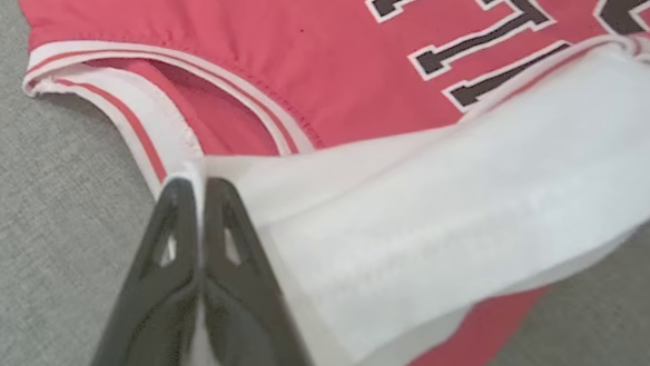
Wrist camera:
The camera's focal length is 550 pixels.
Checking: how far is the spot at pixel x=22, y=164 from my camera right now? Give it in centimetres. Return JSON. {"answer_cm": 18.7}
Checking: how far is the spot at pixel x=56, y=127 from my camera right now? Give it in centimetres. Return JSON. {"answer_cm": 19.6}
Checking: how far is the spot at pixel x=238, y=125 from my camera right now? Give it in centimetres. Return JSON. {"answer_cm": 20.3}
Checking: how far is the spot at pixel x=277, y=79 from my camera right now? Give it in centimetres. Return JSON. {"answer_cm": 21.4}
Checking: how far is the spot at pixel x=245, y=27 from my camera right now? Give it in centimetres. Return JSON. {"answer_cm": 22.4}
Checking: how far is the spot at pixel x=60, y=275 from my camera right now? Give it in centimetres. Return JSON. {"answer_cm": 17.4}
